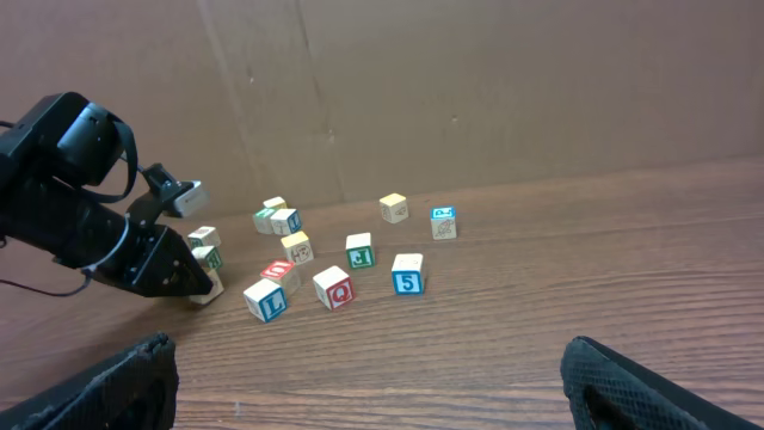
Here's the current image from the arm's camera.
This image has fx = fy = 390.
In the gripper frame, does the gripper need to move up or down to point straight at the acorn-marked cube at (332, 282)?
The gripper should go down.
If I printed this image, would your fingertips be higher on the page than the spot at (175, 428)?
Yes.
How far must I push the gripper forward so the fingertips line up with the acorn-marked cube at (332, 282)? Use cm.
It's 26.1 cm.
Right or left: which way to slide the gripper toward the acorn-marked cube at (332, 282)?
Left, judging by the image.
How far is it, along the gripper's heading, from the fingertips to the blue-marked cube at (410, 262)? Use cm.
Looks like 27.5 cm.
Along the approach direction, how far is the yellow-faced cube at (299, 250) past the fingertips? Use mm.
About 354 mm, forward only.
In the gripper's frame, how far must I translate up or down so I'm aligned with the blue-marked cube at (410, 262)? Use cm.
The up/down move of the end effector in its own frame that lines it up with the blue-marked cube at (410, 262) is 14.2 cm down.
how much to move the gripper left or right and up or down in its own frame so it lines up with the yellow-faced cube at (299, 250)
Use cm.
You'd move 10.3 cm to the left and 17.5 cm down.
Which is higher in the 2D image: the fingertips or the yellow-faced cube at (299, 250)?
The yellow-faced cube at (299, 250) is higher in the 2D image.
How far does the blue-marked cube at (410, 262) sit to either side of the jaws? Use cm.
My estimate is 3.1 cm to the right.
